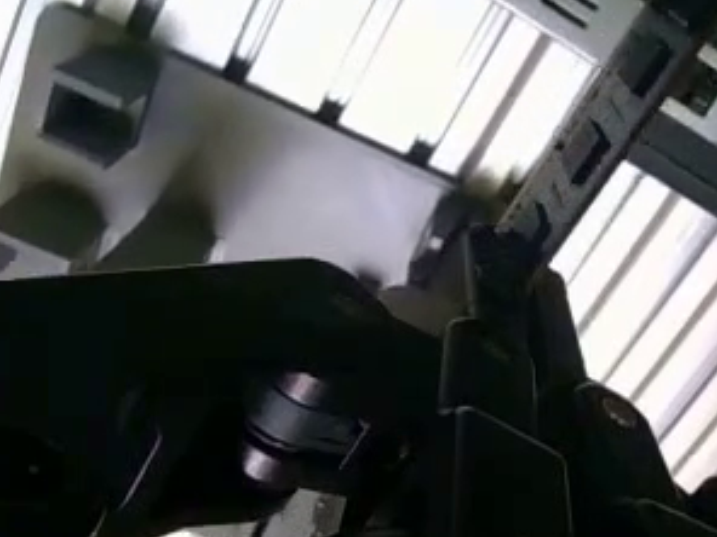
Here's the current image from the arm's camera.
Is the spot at column 471, row 344 in front of the spot at column 563, row 110, as seen from the camera? Return a boolean. -> True
Okay, how far behind the spot at column 190, row 397 does the spot at column 415, row 163 sit? -> Estimated 29.8 cm.
Estimate how far from the lens the spot at column 15, row 93 is. -> Somewhere near 40.5 cm.
So how far is the spot at column 563, row 110 from the spot at column 279, row 218? -> Roughly 12.3 cm.
Estimate the camera's range to the spot at column 279, row 218. -> Maybe 40.4 cm.
Range to the spot at column 299, row 175? -> That's 39.6 cm.
